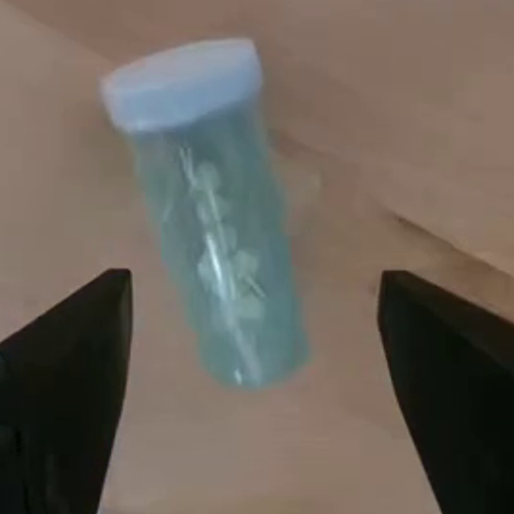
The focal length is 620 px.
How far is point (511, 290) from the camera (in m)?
0.151
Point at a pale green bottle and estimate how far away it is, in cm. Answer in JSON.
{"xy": [217, 225], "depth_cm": 12.1}
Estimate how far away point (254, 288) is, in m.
0.127
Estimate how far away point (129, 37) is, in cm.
11.8
